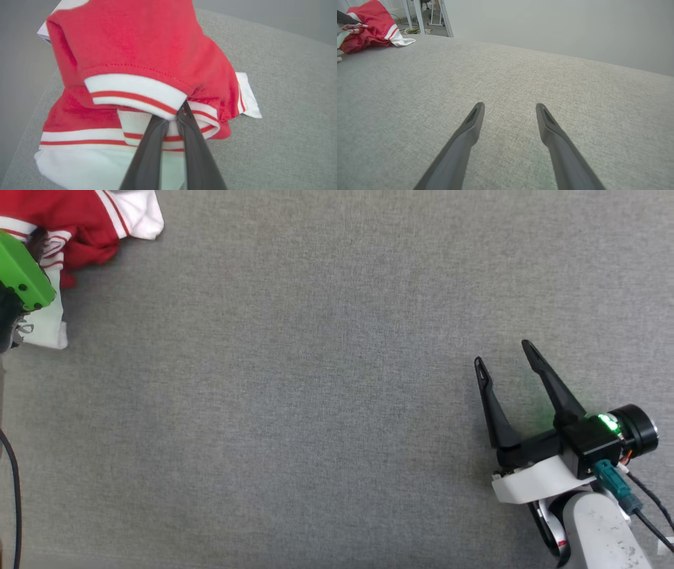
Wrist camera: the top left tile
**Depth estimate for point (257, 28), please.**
Its depth is about 21 cm.

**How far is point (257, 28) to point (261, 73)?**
I get 9 cm.

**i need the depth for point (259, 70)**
That's 17 cm.

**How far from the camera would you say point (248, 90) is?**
16 cm, roughly.

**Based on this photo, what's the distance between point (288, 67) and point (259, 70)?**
5 cm or so.

